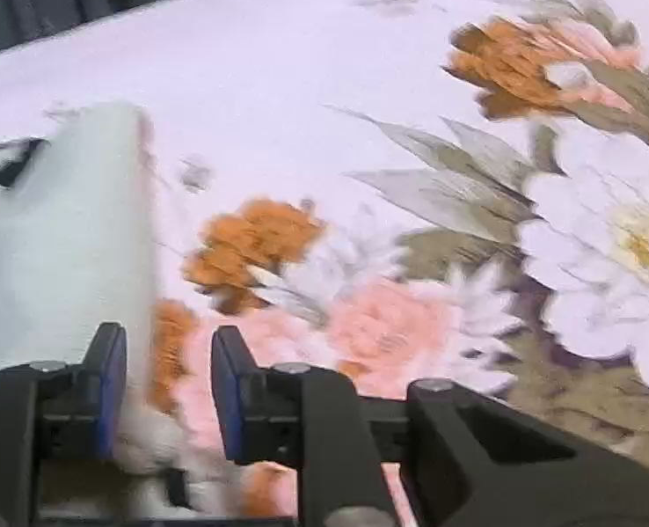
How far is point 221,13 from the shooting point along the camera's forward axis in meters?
0.445

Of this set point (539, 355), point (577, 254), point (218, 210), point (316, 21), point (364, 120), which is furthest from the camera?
point (316, 21)

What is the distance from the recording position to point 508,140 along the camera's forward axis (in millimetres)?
318

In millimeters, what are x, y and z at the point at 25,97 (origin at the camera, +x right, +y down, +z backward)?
(-191, -107, -383)

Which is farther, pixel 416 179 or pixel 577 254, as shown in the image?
pixel 416 179

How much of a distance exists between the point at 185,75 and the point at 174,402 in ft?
0.764

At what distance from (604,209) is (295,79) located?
0.637ft

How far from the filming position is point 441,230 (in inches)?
10.97

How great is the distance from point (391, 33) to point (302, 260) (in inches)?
8.11

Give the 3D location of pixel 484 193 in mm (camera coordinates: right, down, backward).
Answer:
(74, -30, -292)

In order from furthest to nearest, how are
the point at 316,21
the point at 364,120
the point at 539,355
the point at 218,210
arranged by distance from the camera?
the point at 316,21 > the point at 364,120 > the point at 218,210 > the point at 539,355

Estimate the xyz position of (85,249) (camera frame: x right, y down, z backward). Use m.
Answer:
(-0.100, -0.005, -0.263)

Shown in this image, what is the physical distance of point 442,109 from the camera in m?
0.341

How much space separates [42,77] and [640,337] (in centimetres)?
38.7

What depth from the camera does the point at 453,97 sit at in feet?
1.143

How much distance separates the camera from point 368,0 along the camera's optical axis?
44.5cm

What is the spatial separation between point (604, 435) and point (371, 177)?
0.161 metres

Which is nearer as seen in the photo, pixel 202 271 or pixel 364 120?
pixel 202 271

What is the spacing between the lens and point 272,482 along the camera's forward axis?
19.5cm

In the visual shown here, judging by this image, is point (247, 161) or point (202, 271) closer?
point (202, 271)

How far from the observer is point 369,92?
35.9cm

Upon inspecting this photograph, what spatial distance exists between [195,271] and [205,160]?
76 mm

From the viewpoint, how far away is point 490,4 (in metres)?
0.426
